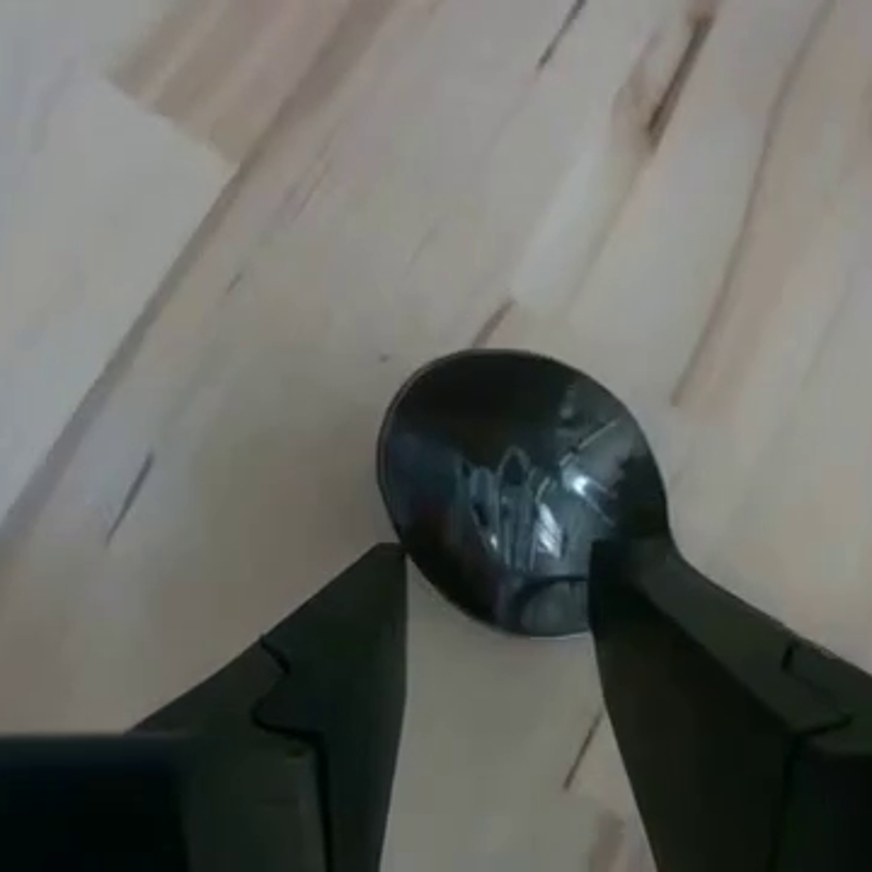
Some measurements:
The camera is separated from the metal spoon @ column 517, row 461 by 11 cm.
